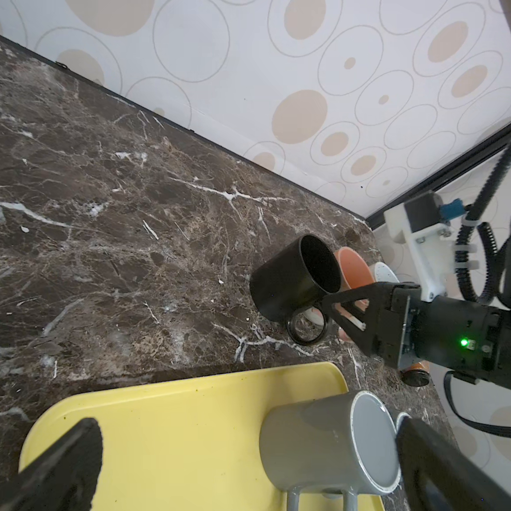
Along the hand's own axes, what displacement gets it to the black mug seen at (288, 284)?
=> right 5.0 cm, down 9.4 cm and forward 25.7 cm
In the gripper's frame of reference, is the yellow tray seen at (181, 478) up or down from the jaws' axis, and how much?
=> down 17.9 cm
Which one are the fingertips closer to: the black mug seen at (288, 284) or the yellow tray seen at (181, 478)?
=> yellow tray
